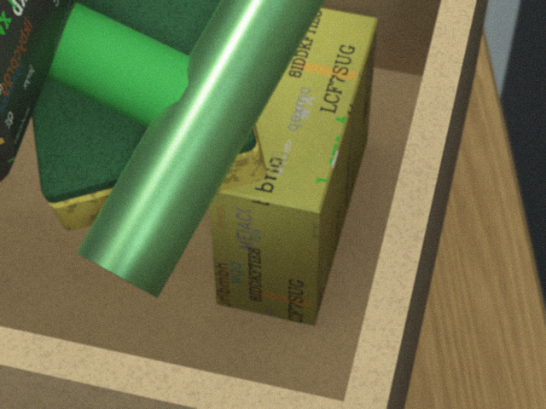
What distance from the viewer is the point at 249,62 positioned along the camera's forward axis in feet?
1.221

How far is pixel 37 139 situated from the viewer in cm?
40.5

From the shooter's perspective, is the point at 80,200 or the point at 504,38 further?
the point at 504,38

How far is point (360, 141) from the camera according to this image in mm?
488

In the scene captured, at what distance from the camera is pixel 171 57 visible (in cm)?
38.0

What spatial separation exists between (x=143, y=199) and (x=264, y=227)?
6.6 centimetres

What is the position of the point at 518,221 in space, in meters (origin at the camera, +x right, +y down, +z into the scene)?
(0.093, 0.006, 0.496)

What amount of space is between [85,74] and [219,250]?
86mm

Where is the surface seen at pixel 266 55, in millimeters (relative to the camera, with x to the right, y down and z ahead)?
(-2, -43, 374)

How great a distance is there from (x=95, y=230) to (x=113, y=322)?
0.102 metres

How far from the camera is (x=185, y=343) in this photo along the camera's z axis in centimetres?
46.1

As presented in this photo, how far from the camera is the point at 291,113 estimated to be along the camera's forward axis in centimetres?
43.3

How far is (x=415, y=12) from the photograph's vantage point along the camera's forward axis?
509 mm

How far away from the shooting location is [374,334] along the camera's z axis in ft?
0.883

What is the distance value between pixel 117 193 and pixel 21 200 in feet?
0.450

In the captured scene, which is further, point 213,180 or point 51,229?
point 51,229

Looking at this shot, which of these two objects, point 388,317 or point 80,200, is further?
point 80,200
